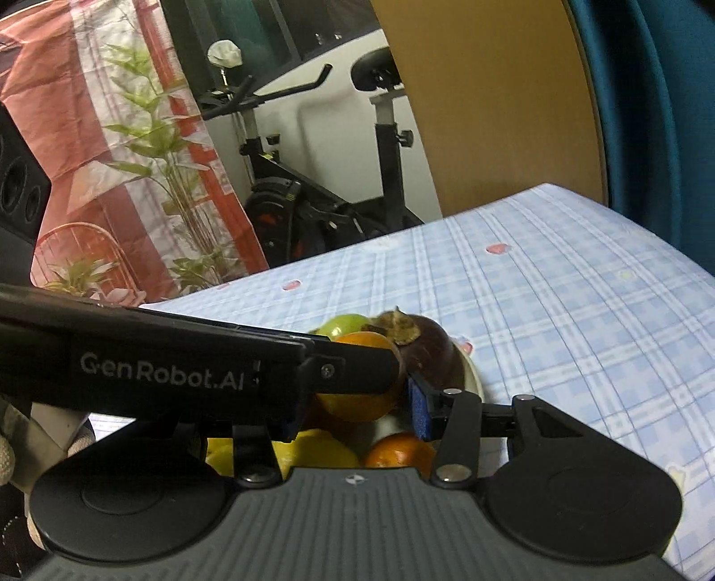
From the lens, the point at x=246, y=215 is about 122.6 cm away.
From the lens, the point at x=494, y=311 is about 25.9 cm away.
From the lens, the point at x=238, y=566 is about 3.3 cm away.
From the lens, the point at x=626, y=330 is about 18.2 cm away.
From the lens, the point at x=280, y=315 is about 38.1 cm away.
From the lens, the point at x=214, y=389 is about 6.4 cm away.
